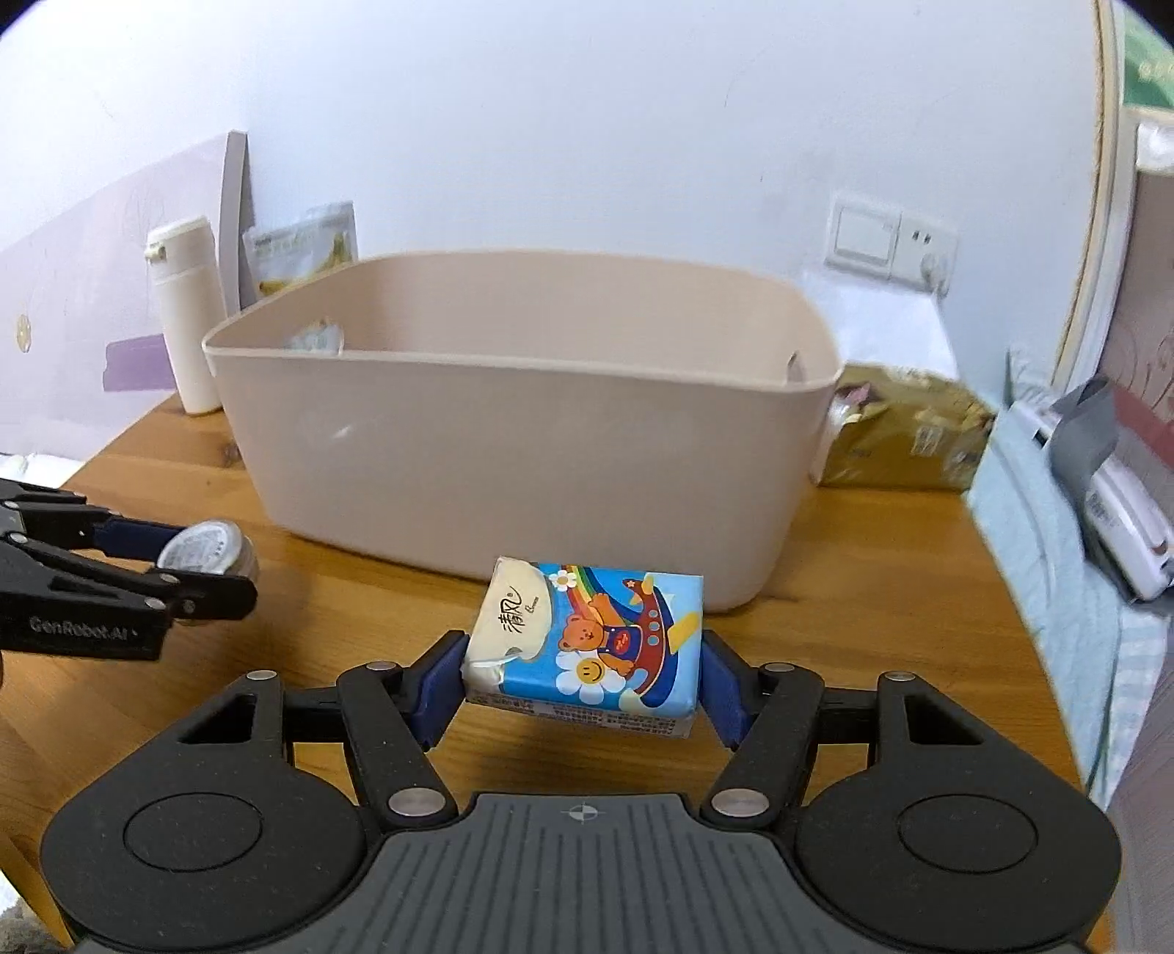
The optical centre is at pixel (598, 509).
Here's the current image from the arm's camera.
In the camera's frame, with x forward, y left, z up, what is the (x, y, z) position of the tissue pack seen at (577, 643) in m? (0.124, 0.001, -0.029)
